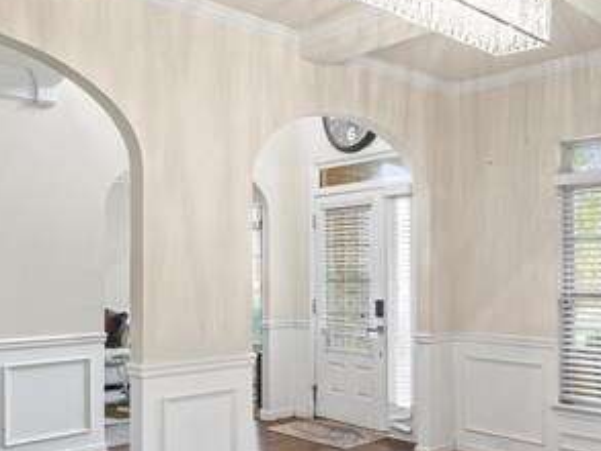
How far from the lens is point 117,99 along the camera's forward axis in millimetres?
3571

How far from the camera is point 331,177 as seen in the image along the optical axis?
254 inches

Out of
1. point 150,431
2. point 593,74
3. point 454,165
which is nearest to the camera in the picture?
point 150,431

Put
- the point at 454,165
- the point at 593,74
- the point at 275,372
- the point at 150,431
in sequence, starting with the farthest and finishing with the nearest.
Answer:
the point at 275,372, the point at 454,165, the point at 593,74, the point at 150,431

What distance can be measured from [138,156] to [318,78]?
1307 mm

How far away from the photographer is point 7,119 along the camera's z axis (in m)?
5.25

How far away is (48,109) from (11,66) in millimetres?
380

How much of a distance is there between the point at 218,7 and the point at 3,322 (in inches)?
106

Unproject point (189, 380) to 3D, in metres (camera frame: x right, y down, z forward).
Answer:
(-0.56, 0.80, 3.69)

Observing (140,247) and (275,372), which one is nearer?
(140,247)

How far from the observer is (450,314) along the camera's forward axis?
5.05m

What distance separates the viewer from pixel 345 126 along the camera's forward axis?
6238mm

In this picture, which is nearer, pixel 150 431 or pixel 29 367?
pixel 150 431

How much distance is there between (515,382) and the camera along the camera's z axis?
4.64m

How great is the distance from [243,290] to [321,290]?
258 centimetres

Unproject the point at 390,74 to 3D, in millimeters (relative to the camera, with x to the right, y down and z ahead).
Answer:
(632, -1024, 4823)

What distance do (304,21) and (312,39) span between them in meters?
0.12

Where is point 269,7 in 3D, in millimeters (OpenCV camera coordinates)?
(-141, -1148, 3867)

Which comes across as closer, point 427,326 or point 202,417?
point 202,417

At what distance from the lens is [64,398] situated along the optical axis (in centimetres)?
527

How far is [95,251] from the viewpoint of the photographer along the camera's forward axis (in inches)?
217

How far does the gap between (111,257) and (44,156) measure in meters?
3.66

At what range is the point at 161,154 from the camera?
3.69 metres
